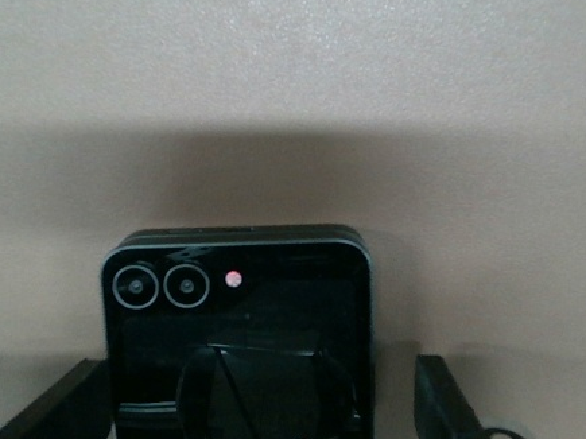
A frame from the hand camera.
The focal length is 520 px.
1. sideways offset the small squarish black phone at (237,346) vs gripper
Left 0.004 m
